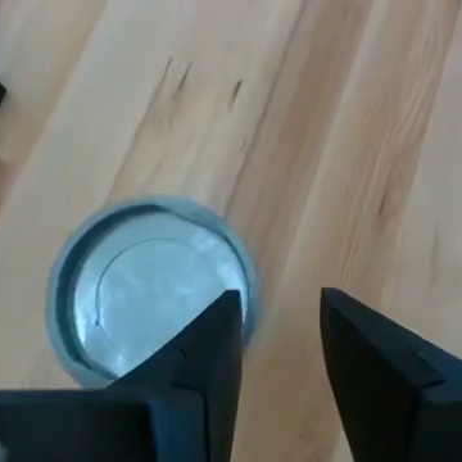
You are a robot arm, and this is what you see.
Operator: For the fingers to point straight at the bluish-grey-topped can, how much horizontal and vertical travel is needed?
(1) right by 38 mm, up by 4 mm (2) left by 38 mm, up by 4 mm
Robot: 2
Operator: What is the depth value of the bluish-grey-topped can?
(1) 276 mm (2) 132 mm (3) 1193 mm (4) 573 mm
Robot: 2
